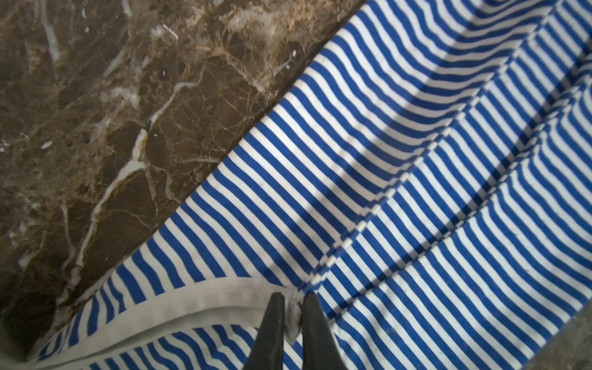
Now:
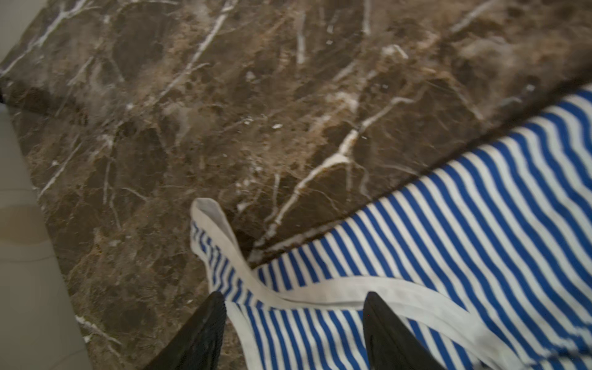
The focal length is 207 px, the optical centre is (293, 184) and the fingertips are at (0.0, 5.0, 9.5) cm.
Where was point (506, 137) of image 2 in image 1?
[277, 106]
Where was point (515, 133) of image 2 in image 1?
[284, 99]
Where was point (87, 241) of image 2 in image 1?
out of view
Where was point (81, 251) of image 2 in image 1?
out of view
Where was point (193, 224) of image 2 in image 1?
out of view
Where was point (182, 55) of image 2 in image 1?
out of view
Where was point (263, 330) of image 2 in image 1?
out of view
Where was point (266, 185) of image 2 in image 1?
[51, 223]
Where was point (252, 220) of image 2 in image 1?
[44, 273]
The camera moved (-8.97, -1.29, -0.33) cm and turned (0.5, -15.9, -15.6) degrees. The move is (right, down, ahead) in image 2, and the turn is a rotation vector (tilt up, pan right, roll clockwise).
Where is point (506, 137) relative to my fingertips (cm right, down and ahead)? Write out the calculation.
Match in image 1: (277, 106)
Lens distortion: small
With the camera's turn undone = (277, 106) rotated by (-0.5, 15.9, 15.6) degrees = (357, 112)
Shift in x = 357 - 506 = -149 px
Pixels from centre = 357 - 293 = 64 px
Depth = (focal length × move right - pixels from centre × move ahead) / shift = (207 × (-8.97) - 64 × (-0.33)) / (-149) = (-1856.79 - (-21.12)) / (-149) = -1835.67 / (-149) = 12.3 cm
Right of the camera ≈ 12.7 cm
Down from the camera ≈ -2.6 cm
From the fingertips = (right, down, depth) - fingertips = (12.7, -2.6, 12.3) - (0.0, 5.0, 9.5) = (12.7, -7.6, 2.8) cm
Between the fingers? no
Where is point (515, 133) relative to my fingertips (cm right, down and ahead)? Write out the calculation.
Match in image 1: (284, 99)
Lens distortion: small
With the camera's turn undone = (284, 99) rotated by (-0.5, 15.9, 15.6) degrees = (366, 106)
Shift in x = 366 - 515 = -149 px
Pixels from centre = 366 - 293 = 73 px
Depth = (focal length × move right - pixels from centre × move ahead) / shift = (207 × (-8.97) - 73 × (-0.33)) / (-149) = (-1856.79 - (-24.09)) / (-149) = -1832.7 / (-149) = 12.3 cm
Right of the camera ≈ 13.3 cm
Down from the camera ≈ -2.9 cm
From the fingertips = (right, down, depth) - fingertips = (13.3, -2.9, 12.3) - (0.0, 5.0, 9.5) = (13.3, -7.9, 2.8) cm
Between the fingers? no
